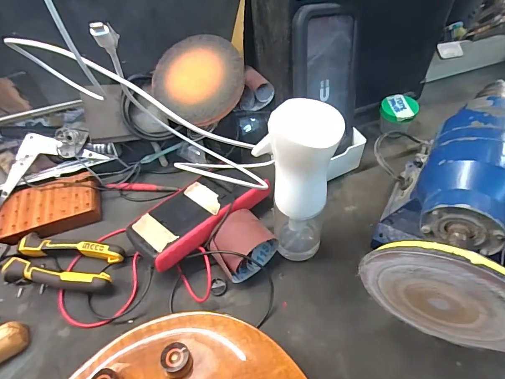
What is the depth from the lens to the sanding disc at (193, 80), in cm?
42.5
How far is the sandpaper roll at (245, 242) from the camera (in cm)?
37.5
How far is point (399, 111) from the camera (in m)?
0.468
